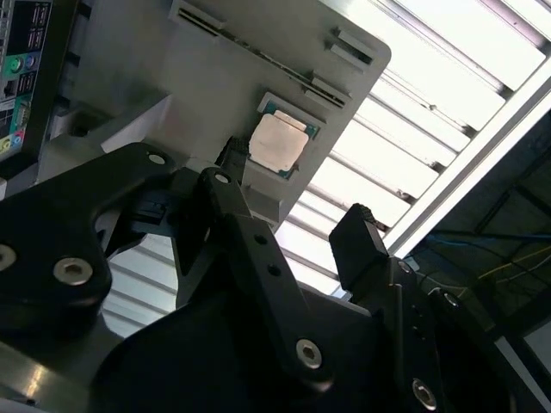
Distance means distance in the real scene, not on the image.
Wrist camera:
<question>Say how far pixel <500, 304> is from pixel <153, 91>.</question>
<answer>167.8cm</answer>
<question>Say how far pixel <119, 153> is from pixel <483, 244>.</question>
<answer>145.9cm</answer>
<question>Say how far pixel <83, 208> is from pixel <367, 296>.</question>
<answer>8.7cm</answer>
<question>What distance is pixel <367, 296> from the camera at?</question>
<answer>11.3cm</answer>
